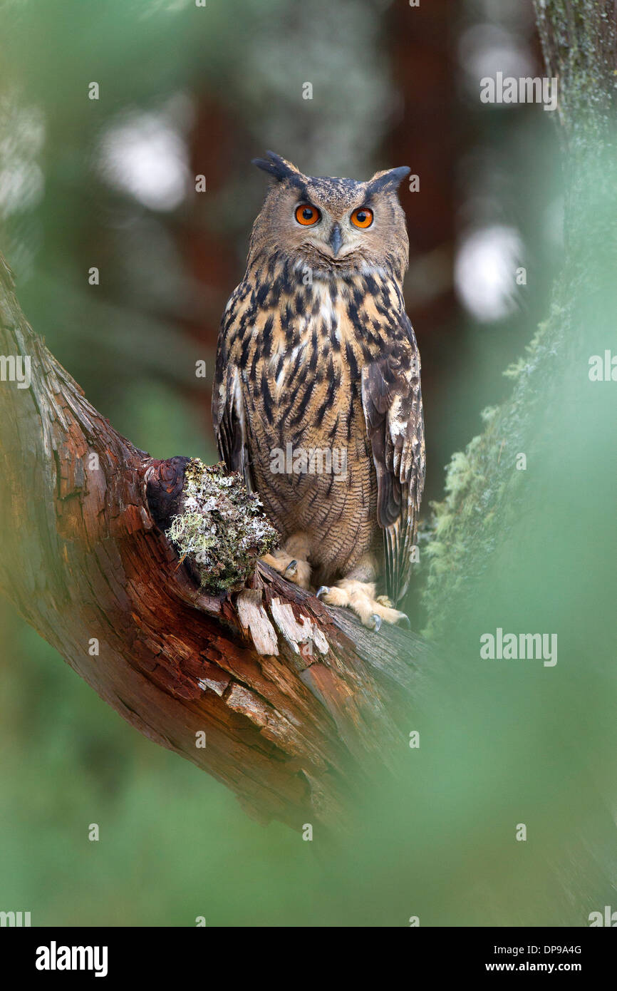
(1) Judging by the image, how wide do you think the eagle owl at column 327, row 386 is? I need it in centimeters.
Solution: roughly 24.9 cm
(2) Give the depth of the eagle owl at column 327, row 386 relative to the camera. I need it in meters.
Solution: roughly 1.229 m
